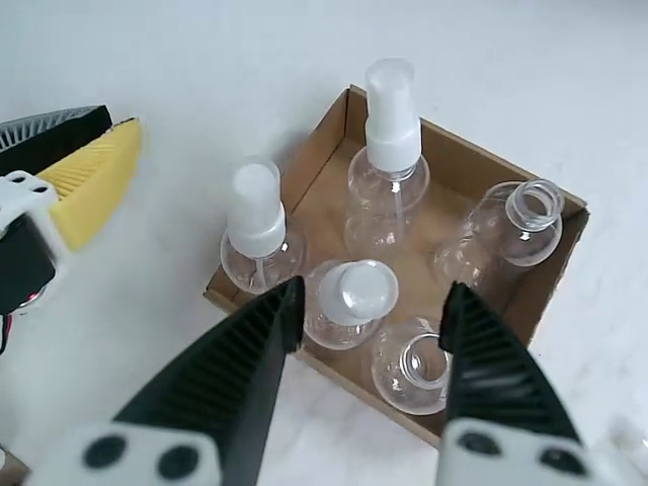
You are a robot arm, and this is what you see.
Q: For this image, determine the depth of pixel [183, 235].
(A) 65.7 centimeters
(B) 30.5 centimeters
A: B
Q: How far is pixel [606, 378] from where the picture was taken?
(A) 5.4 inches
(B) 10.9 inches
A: B
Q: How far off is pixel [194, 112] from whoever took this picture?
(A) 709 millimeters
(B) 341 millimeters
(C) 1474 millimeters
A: B
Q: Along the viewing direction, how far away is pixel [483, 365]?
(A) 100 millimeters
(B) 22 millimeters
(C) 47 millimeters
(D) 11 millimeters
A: A
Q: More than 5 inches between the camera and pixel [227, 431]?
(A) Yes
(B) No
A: B
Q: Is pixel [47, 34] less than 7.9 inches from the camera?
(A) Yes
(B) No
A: B
